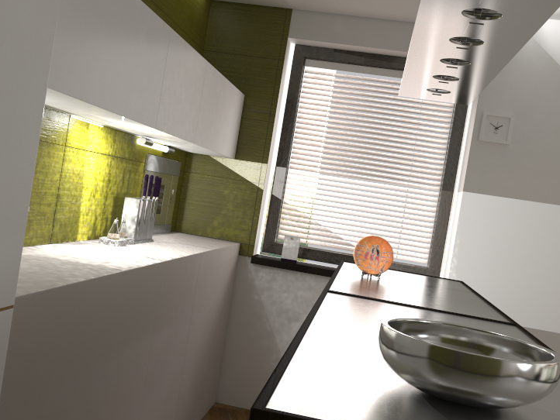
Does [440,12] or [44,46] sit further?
[440,12]

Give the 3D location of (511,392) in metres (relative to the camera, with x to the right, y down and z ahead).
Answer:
(0.36, 0.29, 1.10)

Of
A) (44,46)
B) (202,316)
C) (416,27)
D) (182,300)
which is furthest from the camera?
(202,316)

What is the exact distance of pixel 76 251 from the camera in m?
2.73

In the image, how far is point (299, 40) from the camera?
181 inches

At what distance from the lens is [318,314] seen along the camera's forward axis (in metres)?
1.89

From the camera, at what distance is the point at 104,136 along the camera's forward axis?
10.5ft

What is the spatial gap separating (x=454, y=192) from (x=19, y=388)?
353cm

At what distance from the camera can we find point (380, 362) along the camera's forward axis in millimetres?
1411

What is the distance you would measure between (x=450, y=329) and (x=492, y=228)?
3046mm

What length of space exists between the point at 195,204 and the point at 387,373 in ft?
11.2

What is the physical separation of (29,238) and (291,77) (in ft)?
8.28

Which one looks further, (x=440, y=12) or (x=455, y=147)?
(x=455, y=147)

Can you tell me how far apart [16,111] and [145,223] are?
2.03 m

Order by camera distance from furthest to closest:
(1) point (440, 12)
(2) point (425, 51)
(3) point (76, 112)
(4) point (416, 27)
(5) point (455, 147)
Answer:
(5) point (455, 147) > (3) point (76, 112) > (2) point (425, 51) > (4) point (416, 27) > (1) point (440, 12)

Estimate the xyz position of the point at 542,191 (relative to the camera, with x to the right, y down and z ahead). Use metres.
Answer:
(1.59, -0.11, 4.23)

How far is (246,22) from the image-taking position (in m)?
4.58

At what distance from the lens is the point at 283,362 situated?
1.25 meters

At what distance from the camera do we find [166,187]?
13.9 feet

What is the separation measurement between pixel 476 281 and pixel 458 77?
6.47 feet

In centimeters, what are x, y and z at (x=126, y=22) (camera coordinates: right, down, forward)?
(-54, -66, 240)

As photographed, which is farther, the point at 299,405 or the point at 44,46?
the point at 44,46

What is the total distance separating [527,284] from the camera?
13.9ft
